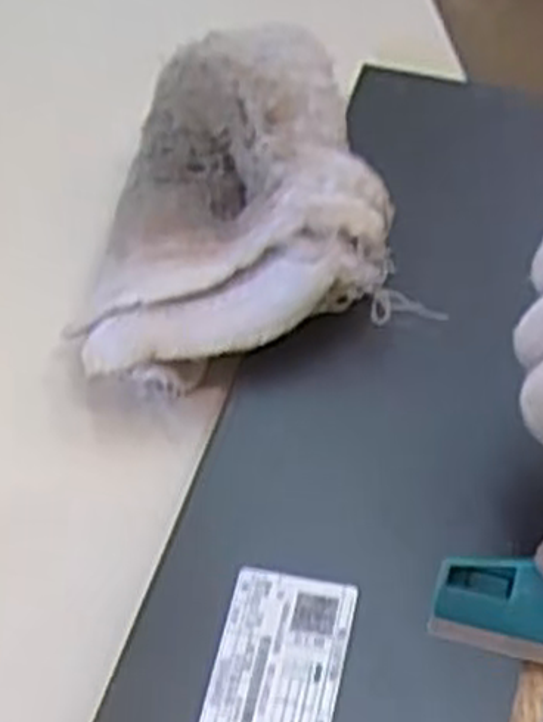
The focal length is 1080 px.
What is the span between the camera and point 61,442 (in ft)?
1.39

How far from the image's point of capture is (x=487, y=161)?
55.3 centimetres

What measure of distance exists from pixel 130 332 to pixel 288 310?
5.8cm

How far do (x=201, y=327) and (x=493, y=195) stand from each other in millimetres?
232

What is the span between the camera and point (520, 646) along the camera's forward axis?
33.3 cm

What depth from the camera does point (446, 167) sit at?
0.56 meters

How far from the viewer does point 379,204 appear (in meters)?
0.42

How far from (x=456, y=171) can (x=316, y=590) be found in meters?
0.28

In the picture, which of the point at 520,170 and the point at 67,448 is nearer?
the point at 67,448

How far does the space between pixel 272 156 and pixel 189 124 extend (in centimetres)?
3.9

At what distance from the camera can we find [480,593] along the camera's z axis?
33.5 centimetres

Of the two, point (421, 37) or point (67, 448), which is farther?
point (421, 37)

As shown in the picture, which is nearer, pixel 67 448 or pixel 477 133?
pixel 67 448

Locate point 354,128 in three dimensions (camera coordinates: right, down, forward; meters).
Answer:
(0.042, -0.112, 0.555)

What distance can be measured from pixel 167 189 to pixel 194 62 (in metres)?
0.06

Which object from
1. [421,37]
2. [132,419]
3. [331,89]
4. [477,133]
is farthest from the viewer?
[421,37]

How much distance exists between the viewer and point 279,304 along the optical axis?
0.40 metres

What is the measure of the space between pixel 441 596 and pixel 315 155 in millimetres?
191

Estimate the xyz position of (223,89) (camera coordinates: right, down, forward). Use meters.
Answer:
(-0.019, -0.108, 0.462)

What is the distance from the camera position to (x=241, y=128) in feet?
1.49

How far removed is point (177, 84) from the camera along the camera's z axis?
18.44 inches

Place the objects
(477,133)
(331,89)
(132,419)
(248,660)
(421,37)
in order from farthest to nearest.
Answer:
1. (421,37)
2. (477,133)
3. (331,89)
4. (132,419)
5. (248,660)

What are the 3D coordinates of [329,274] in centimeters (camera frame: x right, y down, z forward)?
(2.1, -3.0, 40.2)
